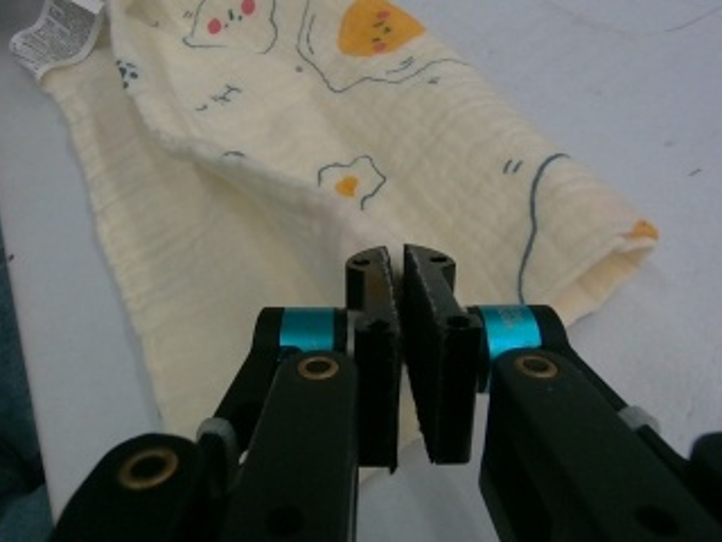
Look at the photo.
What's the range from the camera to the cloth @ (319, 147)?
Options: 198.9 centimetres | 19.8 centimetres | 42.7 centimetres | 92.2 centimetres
19.8 centimetres
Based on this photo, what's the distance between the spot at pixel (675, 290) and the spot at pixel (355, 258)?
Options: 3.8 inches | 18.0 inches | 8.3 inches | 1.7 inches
3.8 inches
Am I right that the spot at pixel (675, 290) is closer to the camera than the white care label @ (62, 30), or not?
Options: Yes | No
Yes
